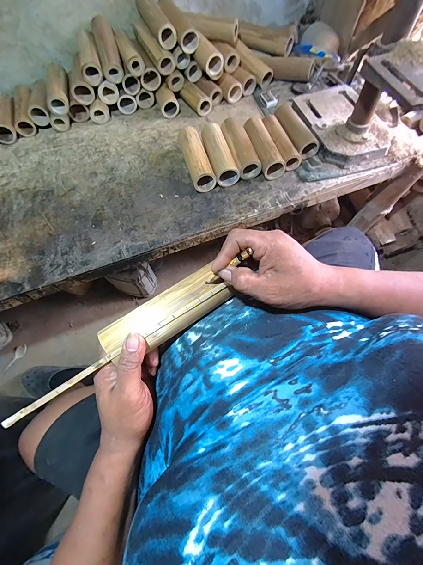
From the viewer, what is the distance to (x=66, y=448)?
46.9 cm

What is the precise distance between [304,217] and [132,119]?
69.9cm

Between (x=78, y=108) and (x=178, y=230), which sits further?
(x=78, y=108)

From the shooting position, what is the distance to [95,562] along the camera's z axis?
0.786ft

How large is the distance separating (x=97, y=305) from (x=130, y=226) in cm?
62.0

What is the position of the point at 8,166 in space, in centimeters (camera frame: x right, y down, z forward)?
(-55.8, -31.8, 71.5)

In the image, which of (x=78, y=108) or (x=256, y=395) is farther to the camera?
(x=78, y=108)

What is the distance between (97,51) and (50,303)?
902 millimetres

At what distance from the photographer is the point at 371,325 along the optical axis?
0.851ft

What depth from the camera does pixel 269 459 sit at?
188mm

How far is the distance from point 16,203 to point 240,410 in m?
0.749

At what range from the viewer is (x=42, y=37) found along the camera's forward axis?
0.733 metres

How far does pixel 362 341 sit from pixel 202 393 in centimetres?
16.2

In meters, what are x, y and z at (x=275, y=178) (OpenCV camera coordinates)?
(0.164, -0.268, 0.670)

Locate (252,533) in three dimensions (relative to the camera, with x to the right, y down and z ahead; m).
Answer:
(0.025, 0.153, 0.159)

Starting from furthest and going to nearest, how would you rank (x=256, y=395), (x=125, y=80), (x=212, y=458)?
(x=125, y=80)
(x=256, y=395)
(x=212, y=458)

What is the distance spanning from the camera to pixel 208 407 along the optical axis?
25.0cm

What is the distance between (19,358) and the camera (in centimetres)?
104.5

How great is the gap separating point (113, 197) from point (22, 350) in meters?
0.818

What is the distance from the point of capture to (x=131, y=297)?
1114 mm

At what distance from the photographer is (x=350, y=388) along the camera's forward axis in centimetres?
20.6

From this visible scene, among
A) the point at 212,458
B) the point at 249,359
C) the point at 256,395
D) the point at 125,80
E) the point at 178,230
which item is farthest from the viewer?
the point at 125,80

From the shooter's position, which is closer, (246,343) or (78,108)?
(246,343)
